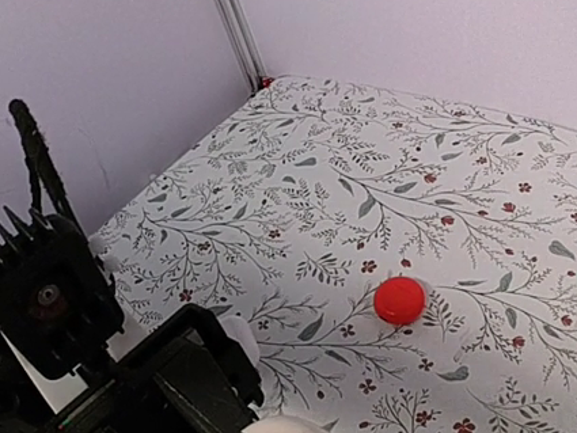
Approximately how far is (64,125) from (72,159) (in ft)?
0.187

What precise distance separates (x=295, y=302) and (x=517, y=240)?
0.244m

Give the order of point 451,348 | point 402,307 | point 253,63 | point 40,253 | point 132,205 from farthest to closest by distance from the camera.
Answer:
point 253,63
point 132,205
point 402,307
point 451,348
point 40,253

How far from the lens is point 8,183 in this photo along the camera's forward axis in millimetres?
596

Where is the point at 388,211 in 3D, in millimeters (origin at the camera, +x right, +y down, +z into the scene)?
(116, -7, 528)

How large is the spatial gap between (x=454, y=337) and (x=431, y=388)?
55mm

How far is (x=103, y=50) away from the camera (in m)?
0.655

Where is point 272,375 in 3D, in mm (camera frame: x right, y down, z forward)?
(-13, 147, 413)

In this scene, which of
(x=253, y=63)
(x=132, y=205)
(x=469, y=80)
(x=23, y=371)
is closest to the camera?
(x=23, y=371)

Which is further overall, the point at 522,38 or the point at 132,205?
the point at 132,205

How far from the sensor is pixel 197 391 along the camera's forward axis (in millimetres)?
147

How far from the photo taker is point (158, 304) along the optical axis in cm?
51.6

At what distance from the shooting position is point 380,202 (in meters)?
0.542

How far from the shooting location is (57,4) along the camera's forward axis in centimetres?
57.1

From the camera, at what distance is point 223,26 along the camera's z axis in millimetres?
816

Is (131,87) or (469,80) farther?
(131,87)

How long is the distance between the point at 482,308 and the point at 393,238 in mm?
131

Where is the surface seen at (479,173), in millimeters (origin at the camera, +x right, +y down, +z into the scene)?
(234, -54, 534)

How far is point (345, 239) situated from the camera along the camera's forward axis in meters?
0.514

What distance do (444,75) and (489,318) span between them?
383 mm

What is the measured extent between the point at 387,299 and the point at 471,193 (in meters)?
0.184

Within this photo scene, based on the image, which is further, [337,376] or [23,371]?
[337,376]

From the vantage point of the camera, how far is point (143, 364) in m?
0.170
